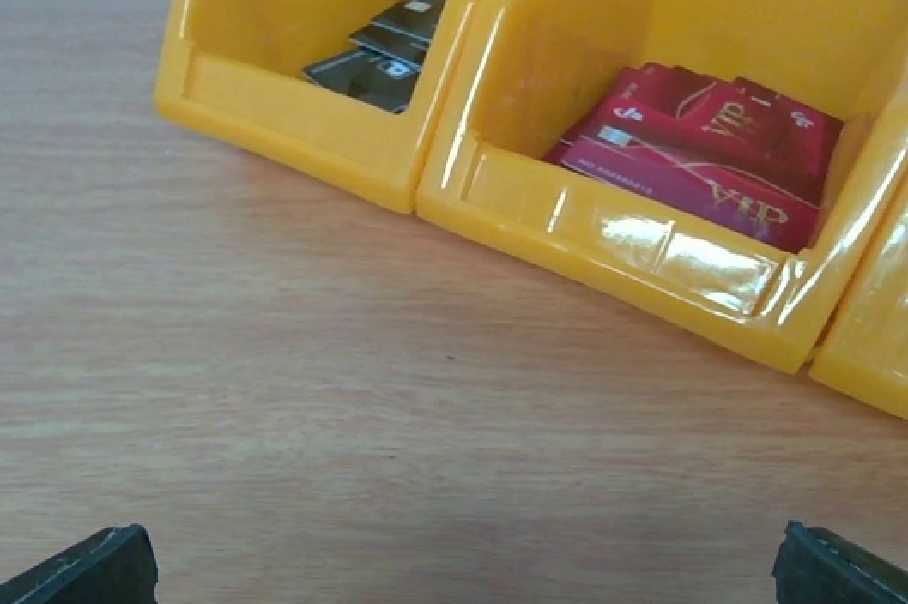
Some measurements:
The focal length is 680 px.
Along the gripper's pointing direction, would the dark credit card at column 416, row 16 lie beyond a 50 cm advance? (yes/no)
no

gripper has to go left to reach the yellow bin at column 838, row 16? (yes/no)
no

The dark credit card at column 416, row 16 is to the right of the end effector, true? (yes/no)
no

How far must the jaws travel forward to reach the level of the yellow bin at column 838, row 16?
It's 214 mm.

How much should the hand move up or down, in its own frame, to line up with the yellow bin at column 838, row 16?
The gripper should go 69 mm up.

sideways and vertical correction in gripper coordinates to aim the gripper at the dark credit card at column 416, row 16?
Go 24 mm left and 67 mm up.

